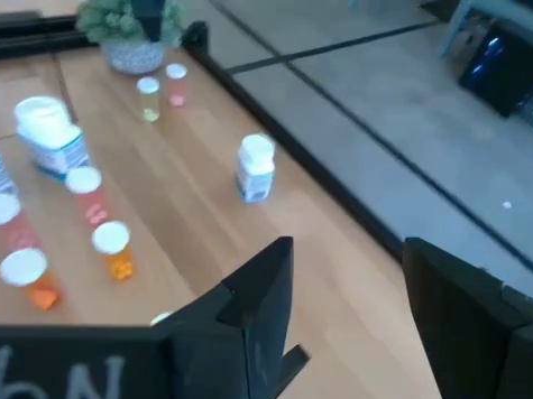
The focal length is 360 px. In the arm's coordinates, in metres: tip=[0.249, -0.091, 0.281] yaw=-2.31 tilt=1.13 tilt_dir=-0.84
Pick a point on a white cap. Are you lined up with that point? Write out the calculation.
White cap: pixel (24, 265)
Where the gripper would land if lowered straight down: below the picture
Gap right in the picture ≈ -0.193 m
Gap up in the picture ≈ 0.085 m
Picture right, in the arm's axes = (cos(yaw), sin(yaw)) = (cos(-2.31), sin(-2.31)) = (-0.674, -0.739)
Picture up, in the arm's axes = (-sin(yaw), cos(yaw)) = (0.739, -0.674)
Move = gap right × picture right + gap up × picture up = -0.193 × (-0.674, -0.739) + 0.085 × (0.739, -0.674) = (0.193, 0.085) m
Goal = tip + move = (0.249, -0.091) + (0.193, 0.085) = (0.442, -0.006) m
Distance to move = √(0.193² + 0.085²) = 0.211 m
Lined up (within 0.02 m)? 0.211 ≥ 0.02, so no
